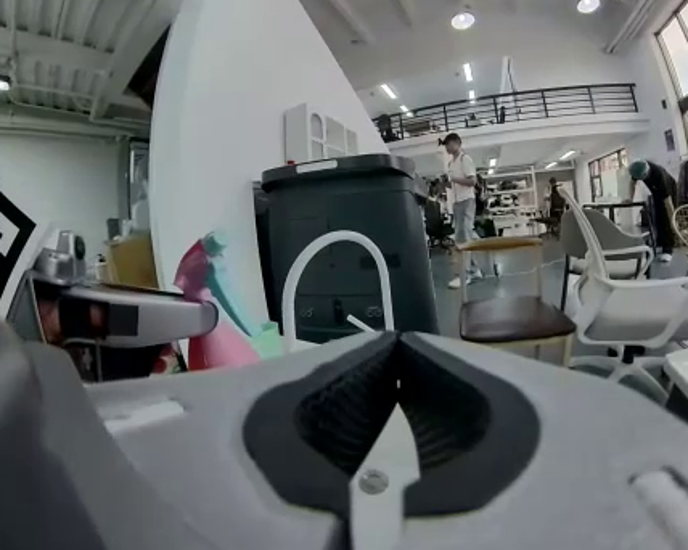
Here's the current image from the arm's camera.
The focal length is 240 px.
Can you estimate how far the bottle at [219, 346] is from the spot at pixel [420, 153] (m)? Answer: Approx. 6.05 m
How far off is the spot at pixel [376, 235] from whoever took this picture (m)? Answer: Approx. 0.72 m
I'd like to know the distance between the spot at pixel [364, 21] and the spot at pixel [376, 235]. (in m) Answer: Approx. 6.32 m
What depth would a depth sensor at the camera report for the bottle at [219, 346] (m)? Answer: Approx. 0.20 m
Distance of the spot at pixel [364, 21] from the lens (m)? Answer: Approx. 3.69 m
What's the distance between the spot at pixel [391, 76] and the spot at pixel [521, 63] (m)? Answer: Approx. 3.26 m
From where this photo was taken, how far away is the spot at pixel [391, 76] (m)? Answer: Approx. 4.66 m
